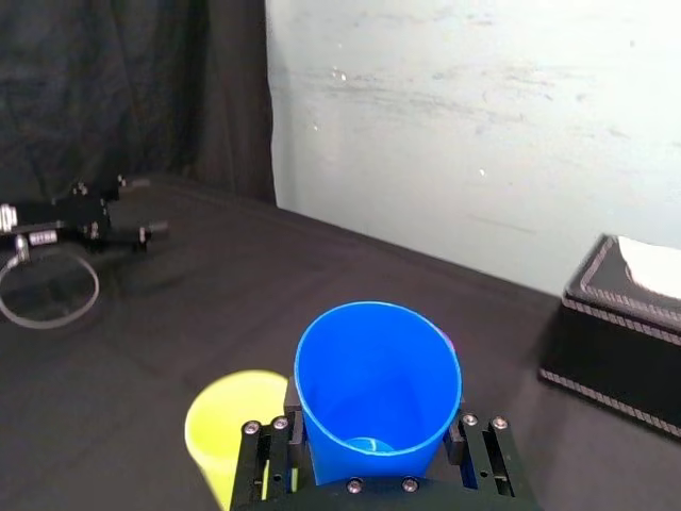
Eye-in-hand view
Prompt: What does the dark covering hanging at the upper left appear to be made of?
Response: It appears to be made of fabric.

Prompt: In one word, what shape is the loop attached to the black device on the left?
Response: Circular

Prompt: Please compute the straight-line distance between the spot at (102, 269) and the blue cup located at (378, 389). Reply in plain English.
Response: The real-world distance between the spot at (102, 269) and the blue cup located at (378, 389) is approximately 48.2 cm.

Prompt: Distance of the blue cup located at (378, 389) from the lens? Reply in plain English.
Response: From where the picture was taken, the blue cup located at (378, 389) is about 18.6 cm away.

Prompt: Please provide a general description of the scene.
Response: A black gripper holds a blue cup above a dark surface, with a yellow-green cup beside it. A black box with a white sheet emerging from its top stands on the right, and another black mechanical device is visible on the left. A scuffed pale wall and a dark curtain form the background.

